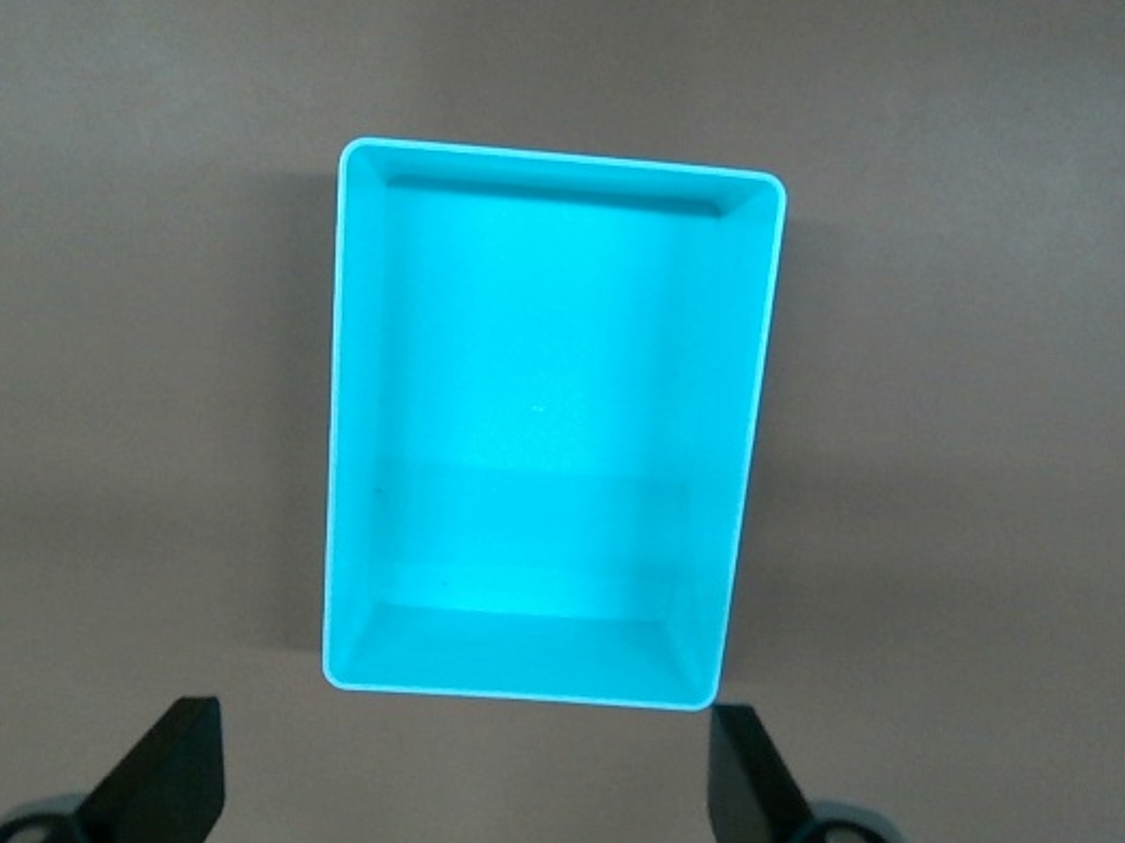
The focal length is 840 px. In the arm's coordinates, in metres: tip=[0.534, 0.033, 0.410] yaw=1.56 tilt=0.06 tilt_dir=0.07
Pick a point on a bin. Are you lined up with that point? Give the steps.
Bin: at (553, 420)
Spot straight below the gripper: (502, 399)
Offset right in the image ≈ 0.034 m
Offset up in the image ≈ -0.016 m
Image right, in the arm's axes = (cos(yaw), sin(yaw)) = (cos(1.56), sin(1.56)) = (0.011, 1.000)
Image up, in the arm's axes = (-sin(yaw), cos(yaw)) = (-1.000, 0.011)
Move = offset right · image right + offset up · image up = 0.034 · (0.011, 1.000) + (-0.016) · (-1.000, 0.011) = (0.016, 0.034) m
New position = tip + move = (0.534, 0.033) + (0.016, 0.034) = (0.550, 0.067) m
Distance to move = √(0.016² + 0.034²) = 0.038 m
Lined up (within 0.02 m)? 0.038 ≥ 0.02, so no
